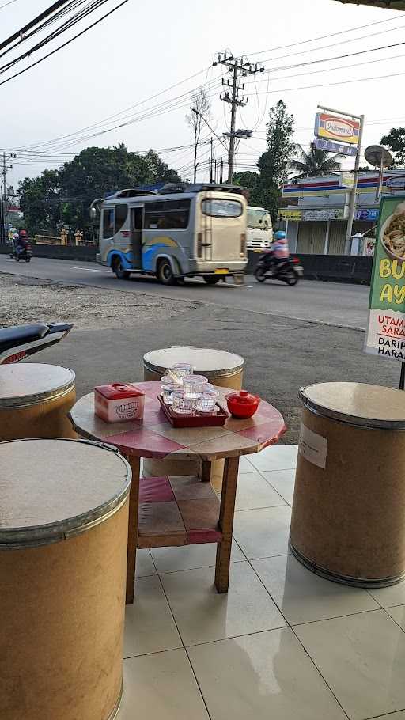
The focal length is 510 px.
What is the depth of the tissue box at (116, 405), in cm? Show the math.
Edge pixels: (94, 403), (144, 403)
True size ~ 22.5 cm
Size in the image = 144 - 94 = 50 px
Depth = focal length * true size / size in the image = 510 * 22.5 / 50 = 229.5 cm
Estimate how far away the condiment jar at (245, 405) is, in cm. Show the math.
Edge pixels: (226, 402), (260, 402)
True size ~ 15.7 cm
Size in the image = 260 - 226 = 34 px
Depth = focal length * true size / size in the image = 510 * 15.7 / 34 = 235.5 cm
